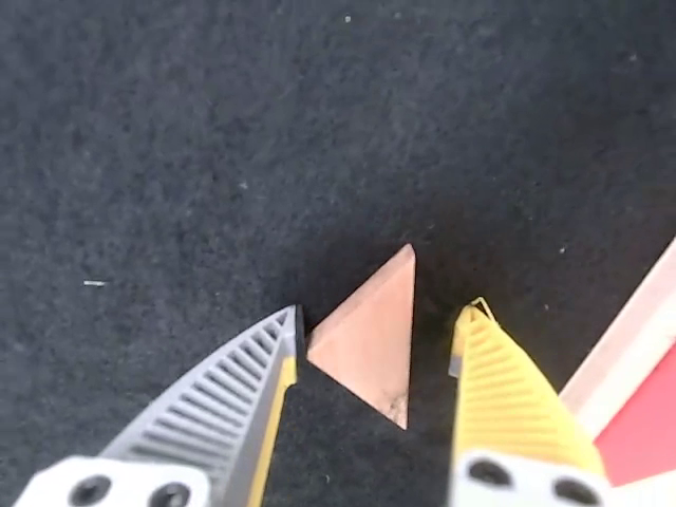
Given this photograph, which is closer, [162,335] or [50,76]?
[50,76]

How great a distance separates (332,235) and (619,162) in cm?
6.0

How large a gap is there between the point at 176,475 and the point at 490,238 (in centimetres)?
7.5

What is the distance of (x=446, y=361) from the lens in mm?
116

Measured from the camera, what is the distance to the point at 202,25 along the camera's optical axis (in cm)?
8.7

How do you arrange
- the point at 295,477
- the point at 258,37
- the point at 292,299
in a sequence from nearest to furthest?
the point at 258,37 → the point at 292,299 → the point at 295,477

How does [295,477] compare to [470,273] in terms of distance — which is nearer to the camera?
[470,273]

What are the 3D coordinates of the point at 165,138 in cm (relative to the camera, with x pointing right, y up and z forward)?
(-3.2, 2.1, 9.5)

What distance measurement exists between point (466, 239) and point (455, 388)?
0.129ft

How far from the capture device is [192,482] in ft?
0.232

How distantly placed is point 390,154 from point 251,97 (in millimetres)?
29

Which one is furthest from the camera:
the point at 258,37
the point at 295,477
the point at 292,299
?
the point at 295,477

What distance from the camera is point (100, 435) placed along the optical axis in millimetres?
123

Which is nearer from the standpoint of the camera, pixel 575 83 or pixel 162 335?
pixel 575 83

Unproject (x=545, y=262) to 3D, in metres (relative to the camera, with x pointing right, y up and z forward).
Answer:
(0.048, -0.003, 0.105)

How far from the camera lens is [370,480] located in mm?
130

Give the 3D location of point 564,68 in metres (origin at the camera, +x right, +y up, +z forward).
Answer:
(0.045, 0.034, 0.090)

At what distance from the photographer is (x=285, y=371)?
107mm

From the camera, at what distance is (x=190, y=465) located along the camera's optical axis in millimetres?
78

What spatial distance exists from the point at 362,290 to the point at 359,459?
0.166ft

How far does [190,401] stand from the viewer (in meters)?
0.091

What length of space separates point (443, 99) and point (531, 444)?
64 millimetres

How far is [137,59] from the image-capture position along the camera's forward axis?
0.089 m
